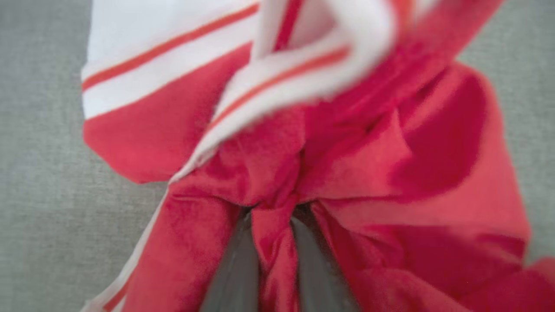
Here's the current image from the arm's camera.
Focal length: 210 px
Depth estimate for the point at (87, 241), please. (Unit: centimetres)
About 10.5 centimetres from the camera.

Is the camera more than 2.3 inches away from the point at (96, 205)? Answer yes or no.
Yes.

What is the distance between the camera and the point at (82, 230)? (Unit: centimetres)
Looks like 10.6 centimetres.

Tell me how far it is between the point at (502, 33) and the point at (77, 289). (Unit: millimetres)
About 274 millimetres.

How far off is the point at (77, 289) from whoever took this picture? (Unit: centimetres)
10.0 centimetres.

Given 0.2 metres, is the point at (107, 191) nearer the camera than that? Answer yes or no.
Yes.

